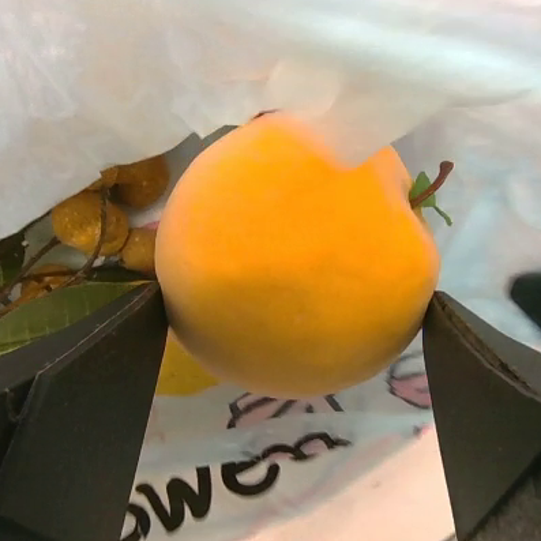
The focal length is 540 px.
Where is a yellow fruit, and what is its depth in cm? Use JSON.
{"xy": [296, 259], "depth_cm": 12.8}
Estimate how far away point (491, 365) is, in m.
0.091
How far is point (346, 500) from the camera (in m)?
0.303
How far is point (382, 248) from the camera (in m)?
0.132
